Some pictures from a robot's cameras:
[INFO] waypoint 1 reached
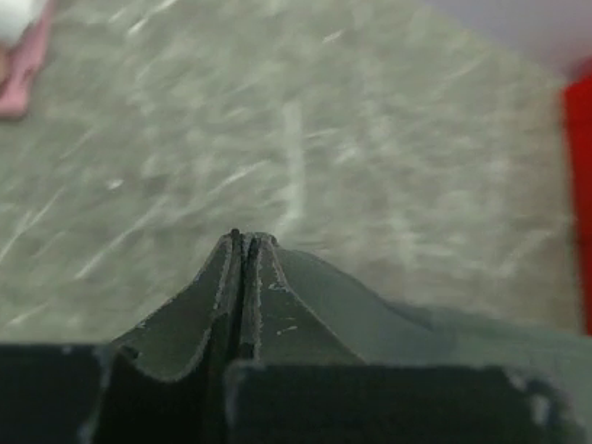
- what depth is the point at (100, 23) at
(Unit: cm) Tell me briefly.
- The camera is 39 cm from the point at (100, 23).
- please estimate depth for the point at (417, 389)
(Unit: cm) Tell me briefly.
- The camera is 3 cm from the point at (417, 389).
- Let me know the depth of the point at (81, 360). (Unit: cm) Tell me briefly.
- I'd estimate 3 cm.
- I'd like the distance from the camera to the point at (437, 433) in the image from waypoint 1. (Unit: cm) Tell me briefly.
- Maybe 3 cm.
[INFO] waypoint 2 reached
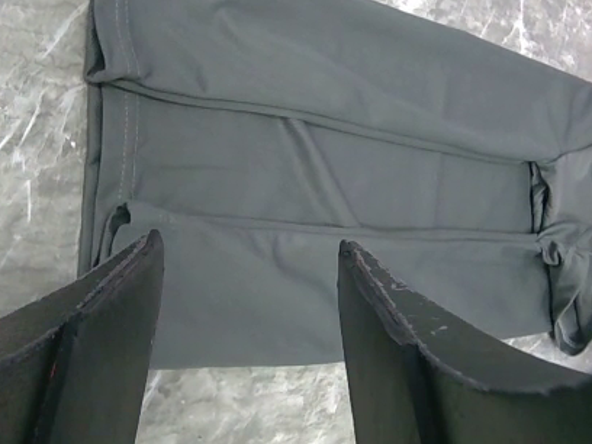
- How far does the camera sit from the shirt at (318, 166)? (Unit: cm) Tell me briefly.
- It's roughly 36 cm from the lens.
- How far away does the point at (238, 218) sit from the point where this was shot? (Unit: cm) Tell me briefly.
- 33 cm.
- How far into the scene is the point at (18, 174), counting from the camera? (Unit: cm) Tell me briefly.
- 26 cm or so.
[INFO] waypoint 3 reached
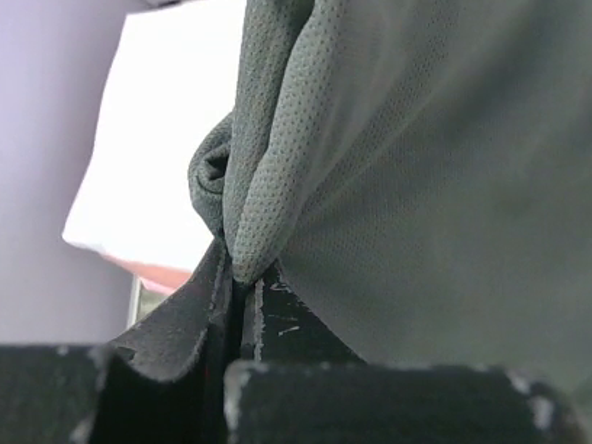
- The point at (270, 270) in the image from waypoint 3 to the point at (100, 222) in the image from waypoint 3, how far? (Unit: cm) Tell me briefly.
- Looks like 31 cm.
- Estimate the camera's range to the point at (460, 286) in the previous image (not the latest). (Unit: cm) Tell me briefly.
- It's about 45 cm away.
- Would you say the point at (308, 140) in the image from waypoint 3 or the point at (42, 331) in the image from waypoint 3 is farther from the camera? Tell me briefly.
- the point at (42, 331) in the image from waypoint 3
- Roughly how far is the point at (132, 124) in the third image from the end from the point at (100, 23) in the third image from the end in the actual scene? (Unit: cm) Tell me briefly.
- Close to 8 cm.
